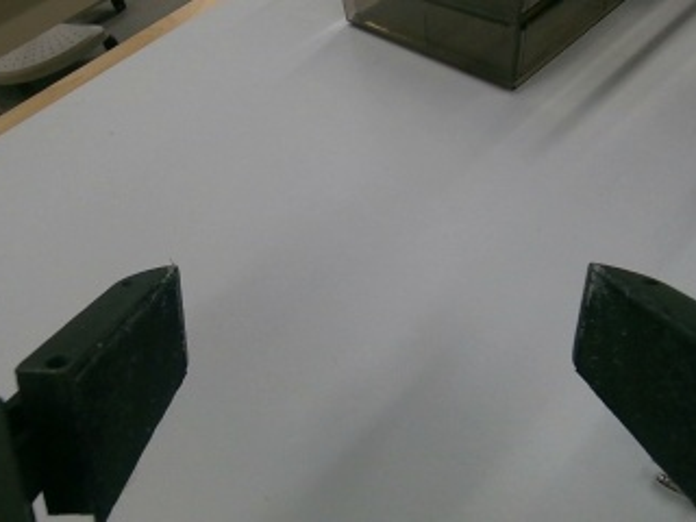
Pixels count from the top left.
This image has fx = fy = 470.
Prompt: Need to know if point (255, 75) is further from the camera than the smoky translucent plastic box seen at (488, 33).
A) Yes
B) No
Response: A

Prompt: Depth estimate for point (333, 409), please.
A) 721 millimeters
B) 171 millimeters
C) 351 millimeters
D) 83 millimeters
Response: B

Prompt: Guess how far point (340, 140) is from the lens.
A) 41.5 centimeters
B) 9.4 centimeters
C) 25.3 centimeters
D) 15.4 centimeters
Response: C

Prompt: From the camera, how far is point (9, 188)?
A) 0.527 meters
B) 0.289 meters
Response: B

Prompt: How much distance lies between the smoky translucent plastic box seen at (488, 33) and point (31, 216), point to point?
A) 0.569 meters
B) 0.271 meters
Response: B

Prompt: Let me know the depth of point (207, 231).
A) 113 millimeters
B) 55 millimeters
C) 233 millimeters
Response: C

